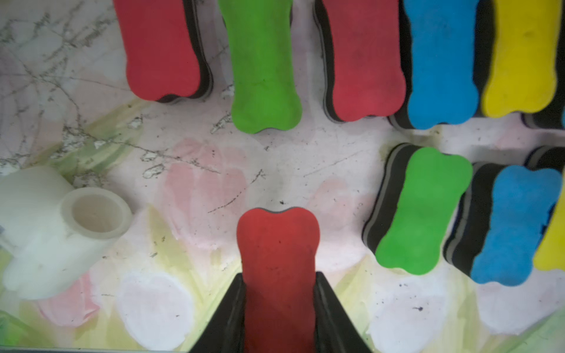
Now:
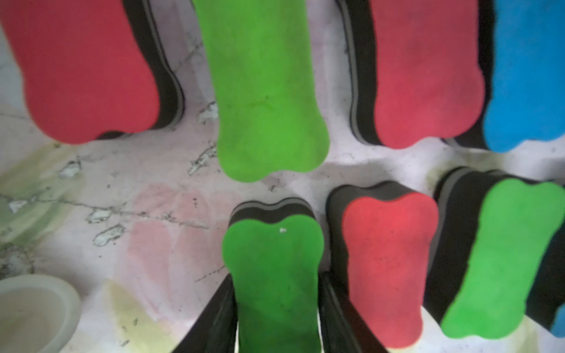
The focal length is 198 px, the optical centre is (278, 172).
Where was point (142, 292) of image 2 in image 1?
[170, 216]
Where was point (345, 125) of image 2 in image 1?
[320, 107]
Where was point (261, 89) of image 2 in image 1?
[260, 74]
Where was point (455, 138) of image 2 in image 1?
[396, 121]
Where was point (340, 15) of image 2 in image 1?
[318, 32]
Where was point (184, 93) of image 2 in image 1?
[213, 77]
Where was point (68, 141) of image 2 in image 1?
[145, 98]
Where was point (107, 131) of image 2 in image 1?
[167, 94]
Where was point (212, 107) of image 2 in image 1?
[230, 88]
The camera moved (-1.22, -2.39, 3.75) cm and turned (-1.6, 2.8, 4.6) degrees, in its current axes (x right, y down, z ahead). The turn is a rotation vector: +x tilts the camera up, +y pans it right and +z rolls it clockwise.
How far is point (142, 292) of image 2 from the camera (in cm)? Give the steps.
Same point in image 1: (170, 216)
Lens distortion: small, but non-square pixels can throw off triangulation
Depth ≈ 9.7 cm
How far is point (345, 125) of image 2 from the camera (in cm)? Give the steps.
Same point in image 1: (320, 107)
Lens distortion: small
With the camera's turn undone = (320, 107) rotated by (1.6, -2.8, -4.6) degrees = (305, 99)
Disparity in x = 305 − 345 = -40 px
Pixels from centre = 305 − 278 = 27 px
Depth = (focal length × move right − pixels from centre × move ahead) ÷ disparity = (198 × (-1.22) − 27 × 3.75) ÷ (-40) = (-241.56 − 101.25) ÷ (-40) = -342.81 ÷ (-40) = 8.6 cm
